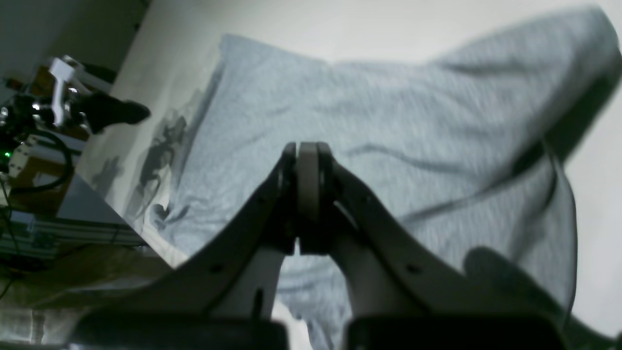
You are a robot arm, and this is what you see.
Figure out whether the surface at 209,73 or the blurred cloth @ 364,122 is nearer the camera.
blurred cloth @ 364,122

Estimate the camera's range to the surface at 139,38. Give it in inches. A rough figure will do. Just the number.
37

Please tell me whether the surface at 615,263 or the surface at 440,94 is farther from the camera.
surface at 440,94

